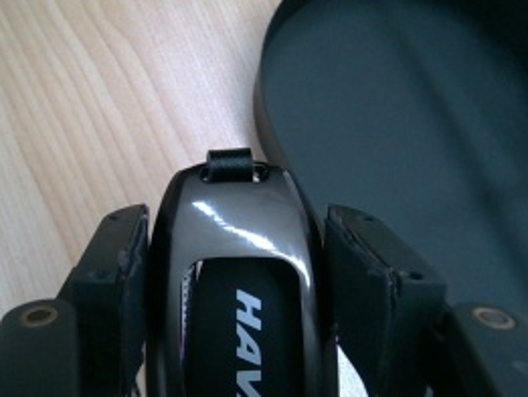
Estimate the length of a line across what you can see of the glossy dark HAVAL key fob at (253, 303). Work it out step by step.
Real span ≈ 3.4 cm
Edges: (148, 308), (319, 300)
Apparent span = √((319 - 148)² + (308 - 300)²) = 171 px
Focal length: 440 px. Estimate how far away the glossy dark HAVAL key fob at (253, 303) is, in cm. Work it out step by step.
Depth = focal length × real span / apparent span = 440 × 3.4 / 171 = 8.7 cm
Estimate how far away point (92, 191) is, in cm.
22.0
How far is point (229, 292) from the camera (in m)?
0.085
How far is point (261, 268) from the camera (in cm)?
8.6
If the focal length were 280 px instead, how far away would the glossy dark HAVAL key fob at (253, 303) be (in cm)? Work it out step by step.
Depth = focal length × real span / apparent span = 280 × 3.4 / 171 = 5.6 cm
